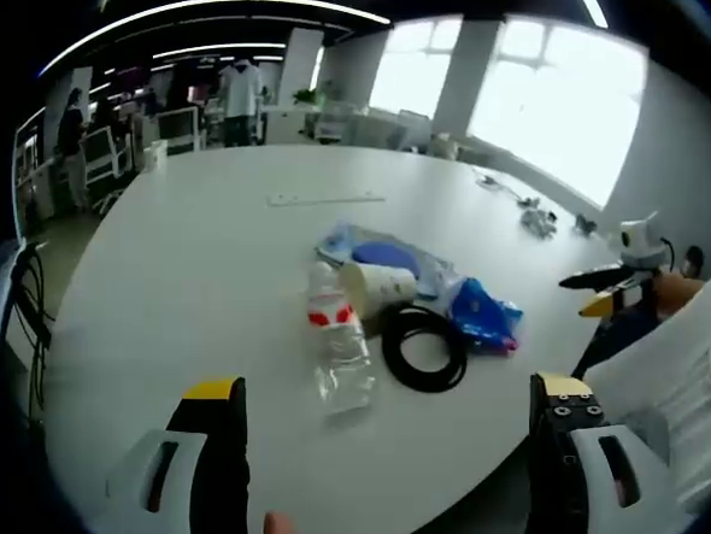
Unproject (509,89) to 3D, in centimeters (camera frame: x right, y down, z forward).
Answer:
(152.6, -186.3, 181.1)

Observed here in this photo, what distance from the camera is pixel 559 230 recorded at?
2.793 feet

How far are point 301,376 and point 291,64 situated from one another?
19.379ft

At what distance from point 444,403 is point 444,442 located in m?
0.05

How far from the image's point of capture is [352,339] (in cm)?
22.4

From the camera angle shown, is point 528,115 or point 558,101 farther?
point 528,115

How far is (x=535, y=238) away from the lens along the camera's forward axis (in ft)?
2.25

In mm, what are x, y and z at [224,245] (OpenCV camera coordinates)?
(-218, -36, 384)

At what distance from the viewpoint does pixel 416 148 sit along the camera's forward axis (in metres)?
1.93

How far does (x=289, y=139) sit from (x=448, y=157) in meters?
1.97

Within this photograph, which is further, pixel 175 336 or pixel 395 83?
pixel 395 83

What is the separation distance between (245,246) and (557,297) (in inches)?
24.88

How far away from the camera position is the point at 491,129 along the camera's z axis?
7.108ft

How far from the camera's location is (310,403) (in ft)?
0.71

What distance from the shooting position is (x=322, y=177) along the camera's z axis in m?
0.70

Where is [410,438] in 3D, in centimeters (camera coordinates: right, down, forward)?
(4.8, 16.2, 19.9)

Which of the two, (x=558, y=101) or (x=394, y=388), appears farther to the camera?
(x=558, y=101)

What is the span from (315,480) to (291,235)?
370mm

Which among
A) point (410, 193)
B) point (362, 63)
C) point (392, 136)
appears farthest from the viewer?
point (362, 63)

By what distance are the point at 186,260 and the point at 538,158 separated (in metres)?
2.69

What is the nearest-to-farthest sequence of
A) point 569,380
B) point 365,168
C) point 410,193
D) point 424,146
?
point 569,380 → point 410,193 → point 365,168 → point 424,146

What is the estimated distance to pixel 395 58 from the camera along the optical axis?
3114mm

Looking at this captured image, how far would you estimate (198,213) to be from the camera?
0.45 metres
